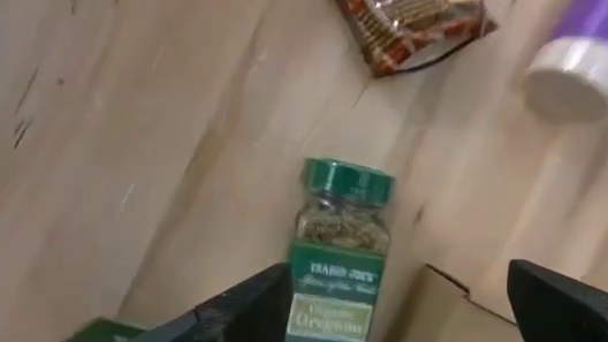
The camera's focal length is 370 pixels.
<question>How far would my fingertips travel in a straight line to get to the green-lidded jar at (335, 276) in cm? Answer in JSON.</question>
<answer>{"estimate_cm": 5.7}</answer>
